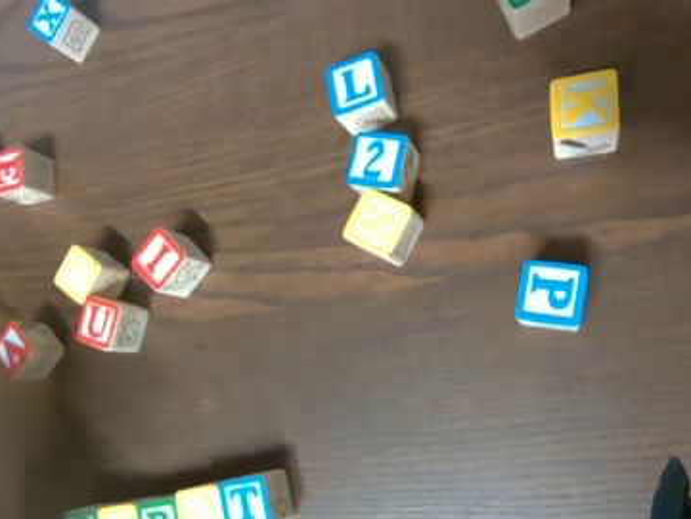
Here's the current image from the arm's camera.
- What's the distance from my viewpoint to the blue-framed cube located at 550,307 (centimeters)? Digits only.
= 29.6
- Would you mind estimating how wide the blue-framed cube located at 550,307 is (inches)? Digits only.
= 1.2
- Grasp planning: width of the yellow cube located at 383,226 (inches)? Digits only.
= 1.5
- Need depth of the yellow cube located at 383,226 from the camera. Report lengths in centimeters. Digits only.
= 33.1
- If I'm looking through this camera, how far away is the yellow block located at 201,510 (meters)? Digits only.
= 0.360
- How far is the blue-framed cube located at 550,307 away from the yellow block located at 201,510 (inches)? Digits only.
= 8.7
